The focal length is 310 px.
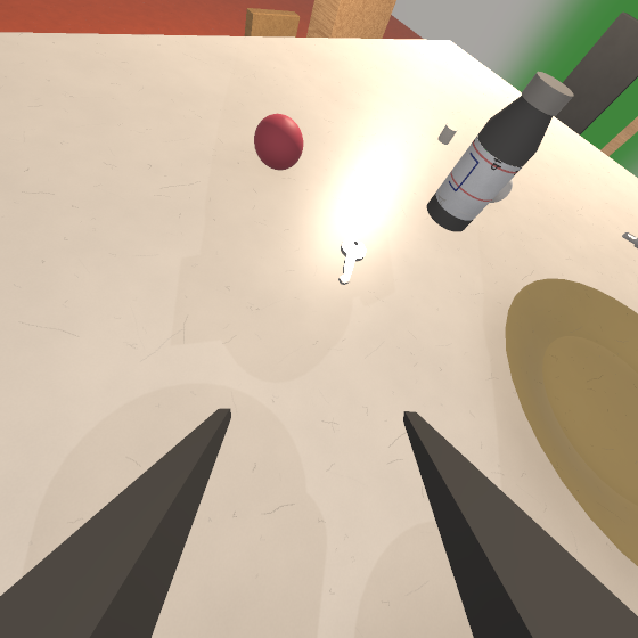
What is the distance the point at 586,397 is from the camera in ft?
0.78

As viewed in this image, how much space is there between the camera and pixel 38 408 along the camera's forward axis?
13.4 cm

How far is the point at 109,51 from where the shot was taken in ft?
0.92

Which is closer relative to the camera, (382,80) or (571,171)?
(382,80)

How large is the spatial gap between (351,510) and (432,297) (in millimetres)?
162

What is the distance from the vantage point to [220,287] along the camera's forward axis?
19.2cm

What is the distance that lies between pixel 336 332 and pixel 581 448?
18.3 centimetres

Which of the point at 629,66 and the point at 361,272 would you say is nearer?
the point at 361,272

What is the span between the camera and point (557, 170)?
1.562 ft

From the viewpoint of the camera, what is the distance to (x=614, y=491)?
20.0cm

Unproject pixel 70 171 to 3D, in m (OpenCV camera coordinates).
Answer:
(-0.161, -0.095, 0.201)

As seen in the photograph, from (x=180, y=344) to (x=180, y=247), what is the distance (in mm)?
68

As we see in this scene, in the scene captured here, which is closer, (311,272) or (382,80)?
(311,272)

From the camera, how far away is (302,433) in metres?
0.16

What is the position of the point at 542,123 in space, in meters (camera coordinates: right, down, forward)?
(0.161, -0.141, 0.225)

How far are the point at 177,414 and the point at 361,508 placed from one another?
10.1 centimetres

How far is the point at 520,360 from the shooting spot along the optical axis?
217 mm

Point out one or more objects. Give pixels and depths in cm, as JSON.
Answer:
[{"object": "cap", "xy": [447, 133], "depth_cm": 38.8}, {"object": "bolt", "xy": [631, 238], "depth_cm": 41.1}, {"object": "ball", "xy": [278, 141], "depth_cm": 23.6}, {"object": "plate", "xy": [581, 395], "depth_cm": 23.6}, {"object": "key", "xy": [351, 255], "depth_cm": 23.7}, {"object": "bottle", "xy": [498, 153], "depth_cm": 24.0}]
